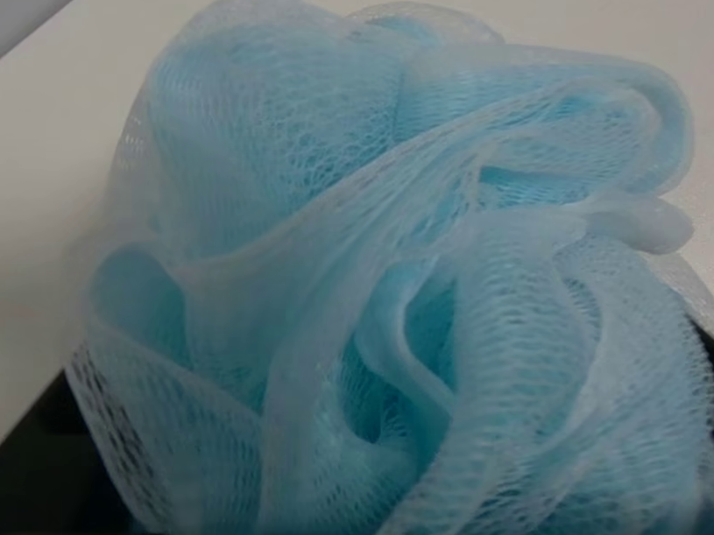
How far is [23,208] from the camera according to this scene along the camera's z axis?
17.4 cm

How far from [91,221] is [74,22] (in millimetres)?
67

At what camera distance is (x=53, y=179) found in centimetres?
17.5

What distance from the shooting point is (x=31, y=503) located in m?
0.062

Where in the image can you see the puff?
[394, 269]

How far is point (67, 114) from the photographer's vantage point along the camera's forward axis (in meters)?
0.177

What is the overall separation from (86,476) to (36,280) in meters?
0.127

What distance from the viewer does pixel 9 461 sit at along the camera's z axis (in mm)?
67

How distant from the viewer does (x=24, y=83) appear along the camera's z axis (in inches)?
7.06

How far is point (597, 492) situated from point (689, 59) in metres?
0.146

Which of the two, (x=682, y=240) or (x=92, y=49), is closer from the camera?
(x=682, y=240)

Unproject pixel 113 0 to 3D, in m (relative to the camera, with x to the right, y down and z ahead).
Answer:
(-0.079, -0.087, 0.181)

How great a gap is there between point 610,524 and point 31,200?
7.04 inches

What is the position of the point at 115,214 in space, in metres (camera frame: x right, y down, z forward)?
(-0.074, -0.016, 0.169)

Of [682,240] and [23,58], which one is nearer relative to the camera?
[682,240]

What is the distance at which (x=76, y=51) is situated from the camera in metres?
0.179

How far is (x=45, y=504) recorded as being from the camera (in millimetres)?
62

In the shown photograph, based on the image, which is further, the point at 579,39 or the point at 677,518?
the point at 579,39
